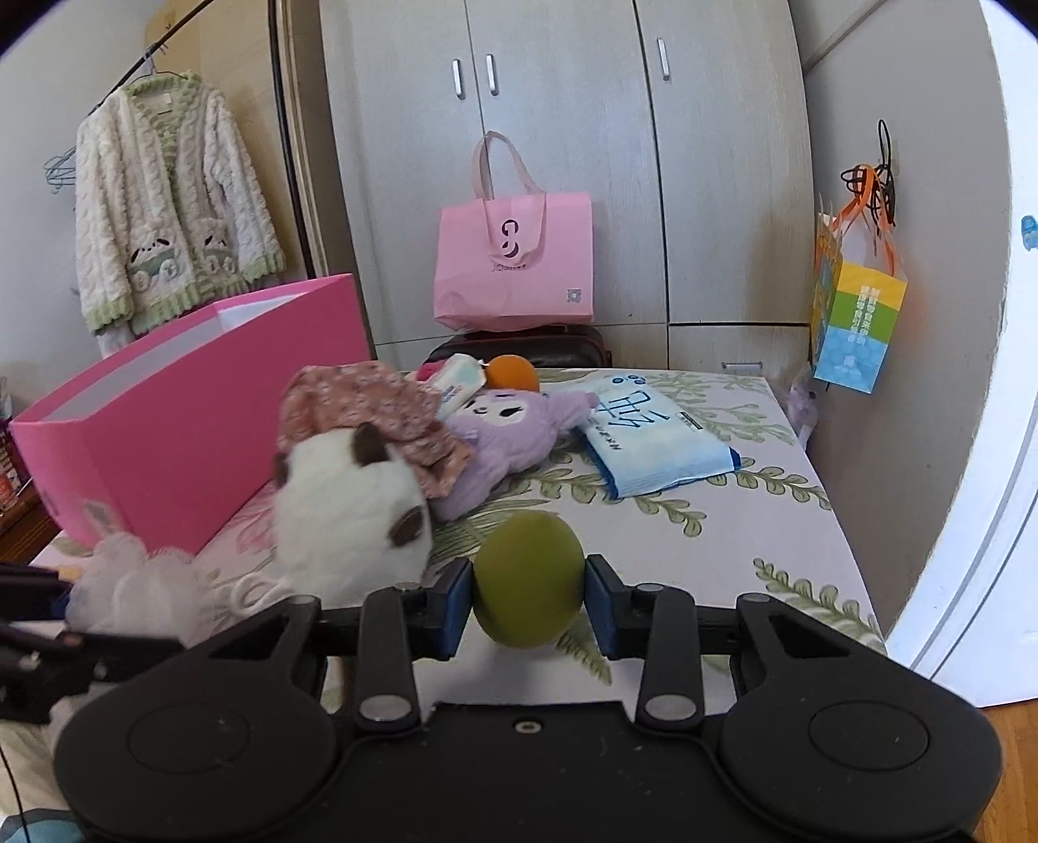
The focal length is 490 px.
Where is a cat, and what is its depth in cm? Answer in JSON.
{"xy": [351, 513], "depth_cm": 17.5}
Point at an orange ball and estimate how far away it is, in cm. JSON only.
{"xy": [513, 373], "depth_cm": 32.1}
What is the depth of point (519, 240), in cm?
85.6
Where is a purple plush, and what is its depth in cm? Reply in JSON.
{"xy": [500, 441], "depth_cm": 25.9}
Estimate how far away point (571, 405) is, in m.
0.275
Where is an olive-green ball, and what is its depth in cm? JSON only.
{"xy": [527, 578], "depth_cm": 12.5}
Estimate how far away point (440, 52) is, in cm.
74.0
